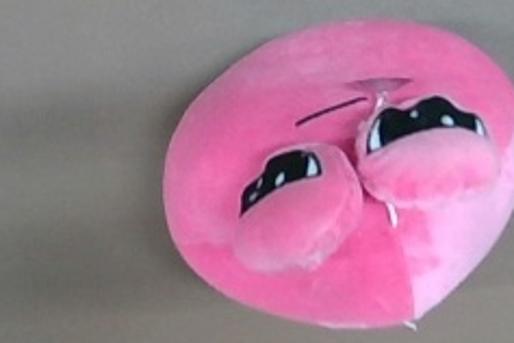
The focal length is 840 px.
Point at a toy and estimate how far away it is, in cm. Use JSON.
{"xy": [345, 174], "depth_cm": 33.9}
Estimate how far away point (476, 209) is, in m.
0.36
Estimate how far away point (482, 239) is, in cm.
37.6
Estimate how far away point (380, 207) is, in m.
0.35
